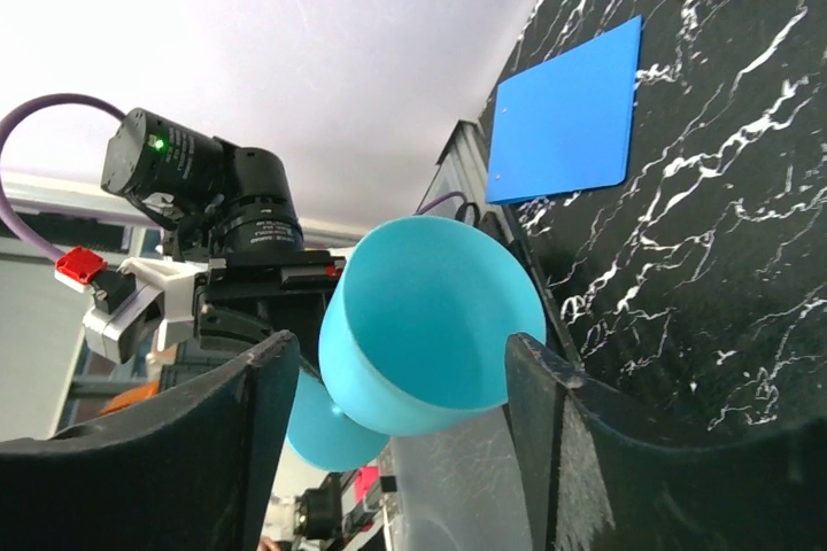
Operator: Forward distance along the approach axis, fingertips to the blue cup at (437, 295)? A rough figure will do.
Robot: Approximately 5 centimetres
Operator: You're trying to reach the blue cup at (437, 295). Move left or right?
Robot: Right
